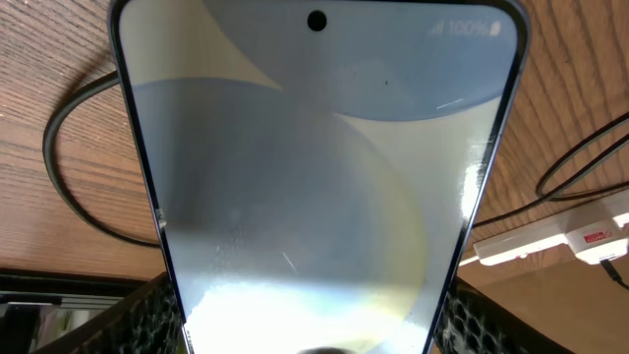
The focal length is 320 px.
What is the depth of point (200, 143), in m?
0.069
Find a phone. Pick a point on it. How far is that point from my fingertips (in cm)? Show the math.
Where the fingertips would meet: at (312, 290), depth: about 9.5 cm
Phone: at (317, 107), depth: about 6.5 cm
Ahead = object depth - fingertip depth = 6.5 - 9.5 = -3.0 cm
Right of the fingertips: about 0.1 cm
Down from the fingertips: about -4.8 cm
Distance = sqrt(ahead^2 + right^2 + down^2) = sqrt((-3.0)^2 + 0.1^2 + (-4.8)^2) = 5.7 cm
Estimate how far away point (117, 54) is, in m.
0.061
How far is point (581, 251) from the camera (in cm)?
34.8
